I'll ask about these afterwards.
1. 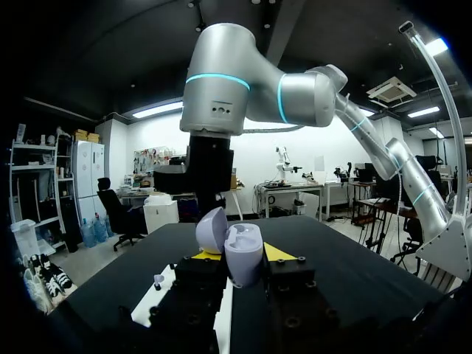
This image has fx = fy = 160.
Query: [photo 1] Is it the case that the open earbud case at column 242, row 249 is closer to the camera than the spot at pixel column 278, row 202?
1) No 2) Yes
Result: 2
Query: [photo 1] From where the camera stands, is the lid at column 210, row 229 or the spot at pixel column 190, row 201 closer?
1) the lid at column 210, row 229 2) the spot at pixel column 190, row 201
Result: 1
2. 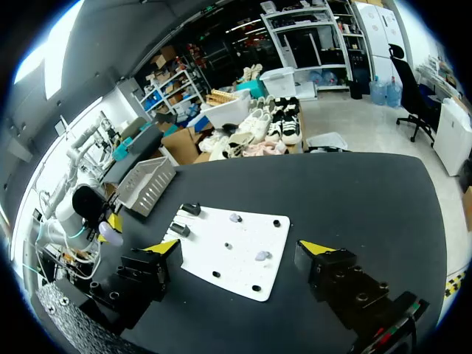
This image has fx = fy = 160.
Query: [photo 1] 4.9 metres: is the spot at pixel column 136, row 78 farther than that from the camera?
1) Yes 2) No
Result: 2
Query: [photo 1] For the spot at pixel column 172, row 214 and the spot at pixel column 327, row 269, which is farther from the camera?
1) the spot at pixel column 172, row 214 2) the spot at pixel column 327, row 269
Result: 1
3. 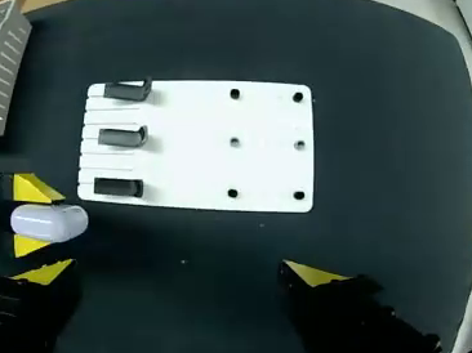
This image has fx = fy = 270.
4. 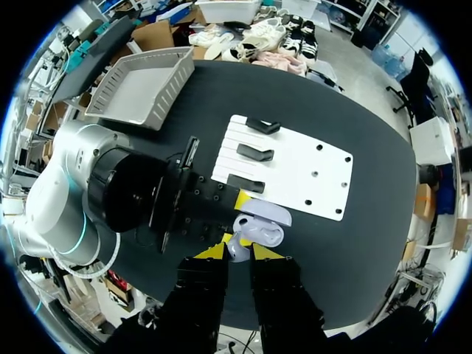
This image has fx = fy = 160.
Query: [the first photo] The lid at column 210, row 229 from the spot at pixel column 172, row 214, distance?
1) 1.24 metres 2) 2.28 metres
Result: 2
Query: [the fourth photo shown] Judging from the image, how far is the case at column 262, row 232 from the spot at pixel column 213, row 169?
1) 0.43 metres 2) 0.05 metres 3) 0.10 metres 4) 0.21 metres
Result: 4
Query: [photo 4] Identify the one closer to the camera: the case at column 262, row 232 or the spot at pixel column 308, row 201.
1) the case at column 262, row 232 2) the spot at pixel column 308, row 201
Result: 1
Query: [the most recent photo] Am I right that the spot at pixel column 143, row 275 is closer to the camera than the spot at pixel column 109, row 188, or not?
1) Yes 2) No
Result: 2
